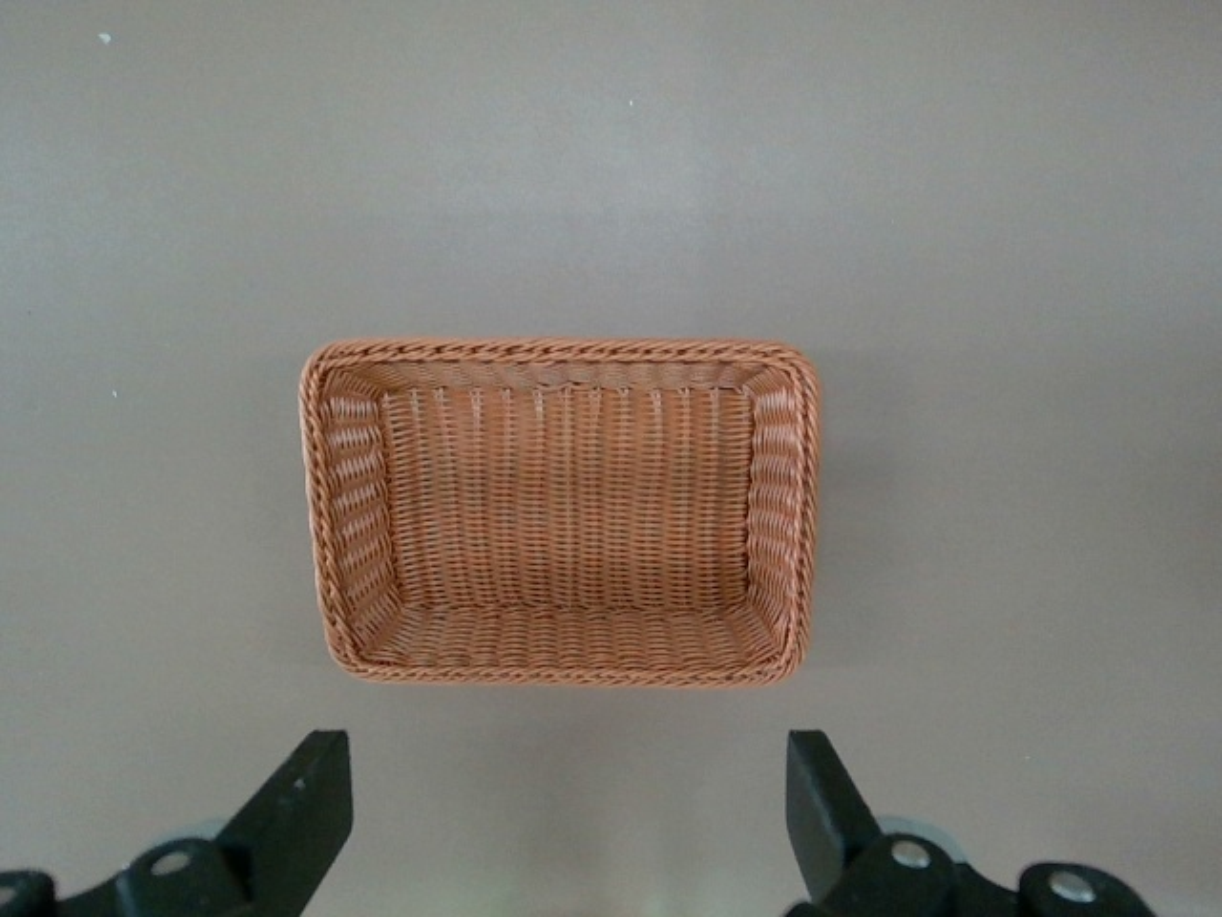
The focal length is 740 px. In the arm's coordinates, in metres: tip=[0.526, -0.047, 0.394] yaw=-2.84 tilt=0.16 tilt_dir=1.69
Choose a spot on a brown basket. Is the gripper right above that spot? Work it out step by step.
Brown basket: at (541, 511)
Where the gripper would land: (617, 423)
Error right in the image ≈ -0.059 m
Error up in the image ≈ -0.064 m
Image right, in the arm's axes = (cos(yaw), sin(yaw)) = (cos(-2.84), sin(-2.84)) = (-0.955, -0.297)
Image up, in the arm's axes = (-sin(yaw), cos(yaw)) = (0.297, -0.955)
Move = error right · image right + error up · image up = -0.059 · (-0.955, -0.297) + (-0.064) · (0.297, -0.955) = (0.037, 0.079) m
Goal = tip + move = (0.526, -0.047) + (0.037, 0.079) = (0.563, 0.032) m
Distance to move = √(0.037² + 0.079²) = 0.087 m
Lined up (within 0.02 m)? 0.087 ≥ 0.02, so no
